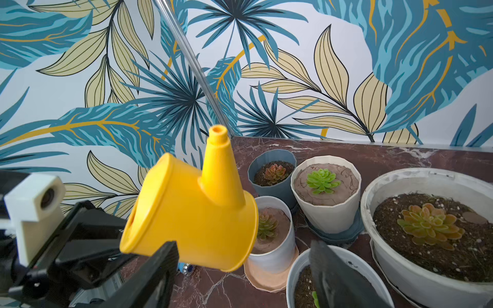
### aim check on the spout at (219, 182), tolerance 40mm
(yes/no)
Yes

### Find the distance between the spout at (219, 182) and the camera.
155mm

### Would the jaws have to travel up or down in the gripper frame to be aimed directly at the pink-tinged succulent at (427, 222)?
Down

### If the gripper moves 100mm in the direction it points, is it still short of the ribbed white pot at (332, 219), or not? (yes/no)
Yes

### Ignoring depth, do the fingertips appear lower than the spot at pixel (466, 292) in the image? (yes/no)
No

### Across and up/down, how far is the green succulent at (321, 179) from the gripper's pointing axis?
Right: 165mm, then down: 126mm

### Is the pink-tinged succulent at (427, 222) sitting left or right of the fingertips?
Right

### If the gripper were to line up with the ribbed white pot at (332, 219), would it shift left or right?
Right

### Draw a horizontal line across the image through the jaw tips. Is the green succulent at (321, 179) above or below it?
Above

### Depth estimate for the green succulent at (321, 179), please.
369mm

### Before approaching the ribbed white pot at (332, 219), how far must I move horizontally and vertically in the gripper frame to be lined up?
Right: 177mm, then down: 177mm

